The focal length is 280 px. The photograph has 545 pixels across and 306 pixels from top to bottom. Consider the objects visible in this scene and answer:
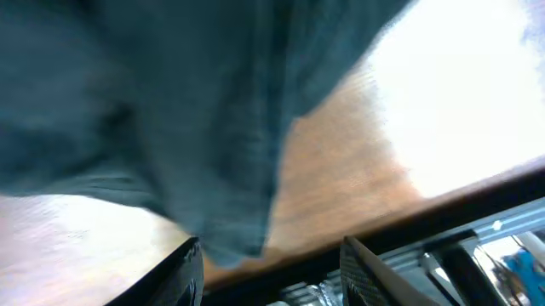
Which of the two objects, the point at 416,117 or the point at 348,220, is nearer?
the point at 416,117

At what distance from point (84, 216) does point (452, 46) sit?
21.7 cm

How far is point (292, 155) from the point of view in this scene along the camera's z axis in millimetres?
158

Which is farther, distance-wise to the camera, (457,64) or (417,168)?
(417,168)

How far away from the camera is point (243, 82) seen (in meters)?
0.12

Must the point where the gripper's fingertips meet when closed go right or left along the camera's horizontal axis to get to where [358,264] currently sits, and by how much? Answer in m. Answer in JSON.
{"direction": "right", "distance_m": 0.024}

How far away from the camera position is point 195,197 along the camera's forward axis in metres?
0.16

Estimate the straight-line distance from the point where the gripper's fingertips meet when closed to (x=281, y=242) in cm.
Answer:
13.2

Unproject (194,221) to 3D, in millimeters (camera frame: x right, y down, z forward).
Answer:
(-51, 44, 180)

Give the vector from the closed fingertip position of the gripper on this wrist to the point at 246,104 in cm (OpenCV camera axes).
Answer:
(-1.1, -5.6, 3.3)

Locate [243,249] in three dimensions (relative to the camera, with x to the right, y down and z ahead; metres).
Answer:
(-0.023, 0.074, 0.214)

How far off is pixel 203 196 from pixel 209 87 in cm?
7.1

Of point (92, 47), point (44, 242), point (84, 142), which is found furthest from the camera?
point (44, 242)

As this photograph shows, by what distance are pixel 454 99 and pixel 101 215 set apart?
0.21 meters

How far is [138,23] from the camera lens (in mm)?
98

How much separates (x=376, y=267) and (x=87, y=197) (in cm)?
15.4

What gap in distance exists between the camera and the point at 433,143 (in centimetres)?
17.2

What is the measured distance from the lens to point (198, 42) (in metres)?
0.11

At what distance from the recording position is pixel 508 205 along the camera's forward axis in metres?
0.21

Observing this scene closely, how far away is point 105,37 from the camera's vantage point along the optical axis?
0.328 feet

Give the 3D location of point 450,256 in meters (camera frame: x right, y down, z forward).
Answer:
(0.147, 0.085, 0.227)

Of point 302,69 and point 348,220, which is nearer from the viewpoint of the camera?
point 302,69

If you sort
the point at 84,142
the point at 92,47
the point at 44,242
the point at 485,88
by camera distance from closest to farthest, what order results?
1. the point at 92,47
2. the point at 84,142
3. the point at 485,88
4. the point at 44,242

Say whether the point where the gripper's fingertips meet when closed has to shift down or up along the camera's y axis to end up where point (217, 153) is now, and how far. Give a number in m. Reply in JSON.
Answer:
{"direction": "up", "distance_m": 0.034}

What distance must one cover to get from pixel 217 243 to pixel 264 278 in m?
0.07

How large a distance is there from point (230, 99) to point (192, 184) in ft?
0.19

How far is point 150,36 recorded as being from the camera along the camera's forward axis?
0.333 feet
